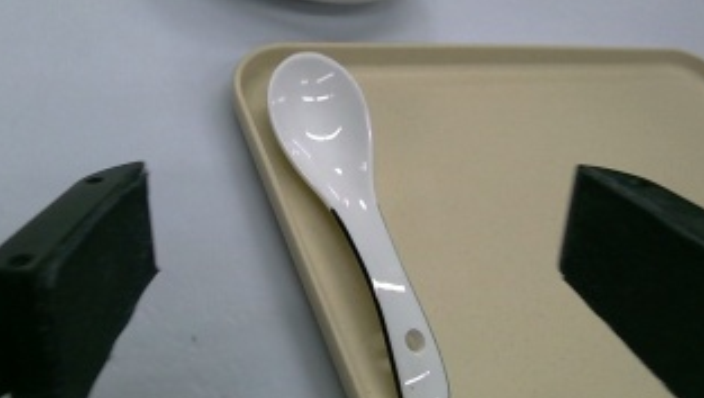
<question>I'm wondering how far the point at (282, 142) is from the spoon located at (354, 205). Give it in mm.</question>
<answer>35 mm</answer>
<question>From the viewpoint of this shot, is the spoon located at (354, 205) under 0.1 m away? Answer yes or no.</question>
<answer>no</answer>
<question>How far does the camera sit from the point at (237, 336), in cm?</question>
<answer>It's roughly 14.4 cm from the lens.</answer>
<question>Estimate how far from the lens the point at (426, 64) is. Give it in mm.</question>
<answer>The depth is 257 mm.</answer>
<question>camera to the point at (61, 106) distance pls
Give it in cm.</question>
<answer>Depth: 17.0 cm.</answer>
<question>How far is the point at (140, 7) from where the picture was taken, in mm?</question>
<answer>Maybe 217 mm.</answer>
